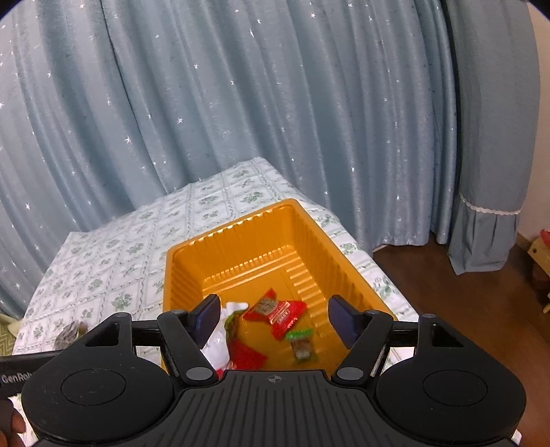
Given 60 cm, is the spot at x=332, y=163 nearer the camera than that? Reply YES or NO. NO.
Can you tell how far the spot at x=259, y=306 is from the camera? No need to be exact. Approx. 29 cm.
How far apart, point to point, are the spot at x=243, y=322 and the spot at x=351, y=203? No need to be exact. Approx. 81 cm.
